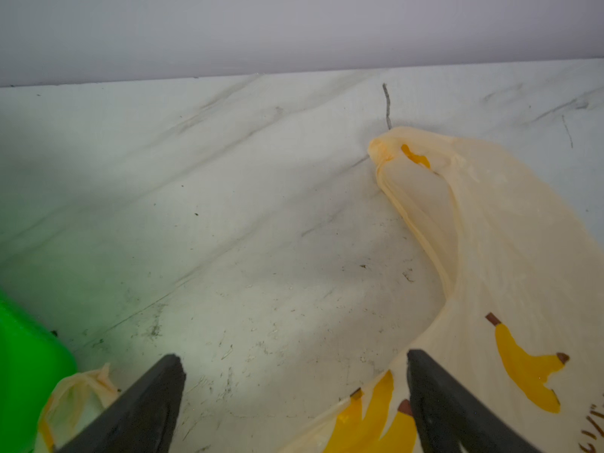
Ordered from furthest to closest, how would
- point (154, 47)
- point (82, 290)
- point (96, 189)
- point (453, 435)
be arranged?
point (154, 47)
point (96, 189)
point (82, 290)
point (453, 435)

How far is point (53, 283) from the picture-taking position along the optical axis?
0.21m

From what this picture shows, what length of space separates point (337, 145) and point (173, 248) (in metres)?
0.18

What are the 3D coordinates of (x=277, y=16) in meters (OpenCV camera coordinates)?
(-0.025, -0.203, 0.256)

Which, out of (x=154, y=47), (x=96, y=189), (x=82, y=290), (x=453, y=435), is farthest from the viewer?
(x=154, y=47)

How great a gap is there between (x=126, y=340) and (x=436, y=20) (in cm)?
40.9

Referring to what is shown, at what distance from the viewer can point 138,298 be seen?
0.21m

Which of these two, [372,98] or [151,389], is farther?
[372,98]

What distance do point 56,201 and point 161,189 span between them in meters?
0.10

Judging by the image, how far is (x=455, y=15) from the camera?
0.26 m

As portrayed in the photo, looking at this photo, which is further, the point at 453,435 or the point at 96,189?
the point at 96,189

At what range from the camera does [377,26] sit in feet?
0.88

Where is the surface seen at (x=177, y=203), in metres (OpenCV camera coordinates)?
(-0.120, -0.021, 0.239)

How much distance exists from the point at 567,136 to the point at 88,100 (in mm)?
511

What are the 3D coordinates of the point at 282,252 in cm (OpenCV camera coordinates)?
(-1.8, 2.1, 22.4)

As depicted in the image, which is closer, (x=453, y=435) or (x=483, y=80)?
(x=453, y=435)

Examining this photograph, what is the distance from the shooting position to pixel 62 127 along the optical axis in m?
0.26

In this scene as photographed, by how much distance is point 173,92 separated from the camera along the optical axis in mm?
283

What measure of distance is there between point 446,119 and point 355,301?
0.657ft

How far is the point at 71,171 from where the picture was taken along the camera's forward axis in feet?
0.81

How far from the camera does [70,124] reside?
26.6 cm

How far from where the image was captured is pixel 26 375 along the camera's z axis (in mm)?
153

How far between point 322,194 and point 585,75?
317mm
